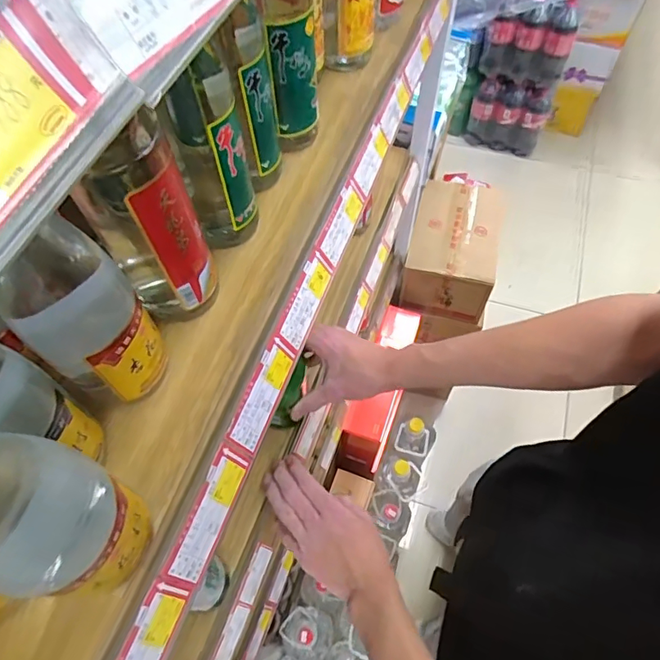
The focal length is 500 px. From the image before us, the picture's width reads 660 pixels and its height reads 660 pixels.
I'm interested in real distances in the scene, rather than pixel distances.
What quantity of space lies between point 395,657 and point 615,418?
301mm

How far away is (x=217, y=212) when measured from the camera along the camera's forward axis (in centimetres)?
44.7

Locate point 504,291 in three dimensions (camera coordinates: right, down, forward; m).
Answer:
(0.670, -0.147, 1.931)

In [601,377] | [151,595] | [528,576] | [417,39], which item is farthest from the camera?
[417,39]

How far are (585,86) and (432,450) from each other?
1.765 m

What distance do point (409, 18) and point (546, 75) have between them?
1.612 metres

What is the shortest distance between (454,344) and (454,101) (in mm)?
710

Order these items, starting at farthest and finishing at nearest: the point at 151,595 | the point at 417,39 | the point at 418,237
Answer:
the point at 418,237, the point at 417,39, the point at 151,595

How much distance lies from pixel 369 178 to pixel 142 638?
44.6cm

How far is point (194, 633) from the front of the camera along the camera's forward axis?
56.8cm

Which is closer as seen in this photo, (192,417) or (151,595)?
(151,595)

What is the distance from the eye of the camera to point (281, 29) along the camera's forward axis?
413mm

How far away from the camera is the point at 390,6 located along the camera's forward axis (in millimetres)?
601

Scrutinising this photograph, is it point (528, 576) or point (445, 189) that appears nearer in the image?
point (528, 576)

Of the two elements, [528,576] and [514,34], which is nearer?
[528,576]

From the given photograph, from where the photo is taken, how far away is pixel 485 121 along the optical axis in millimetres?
2201

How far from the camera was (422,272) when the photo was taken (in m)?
1.165

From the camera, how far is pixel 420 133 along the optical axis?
91.9cm

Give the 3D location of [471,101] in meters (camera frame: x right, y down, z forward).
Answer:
(0.602, -0.972, 2.137)

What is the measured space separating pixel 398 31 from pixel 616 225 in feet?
5.939

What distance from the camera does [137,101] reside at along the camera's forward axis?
149 mm

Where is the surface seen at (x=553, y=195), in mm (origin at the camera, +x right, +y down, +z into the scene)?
(941, -566, 2107)

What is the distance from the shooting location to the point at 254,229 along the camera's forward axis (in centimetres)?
46.8
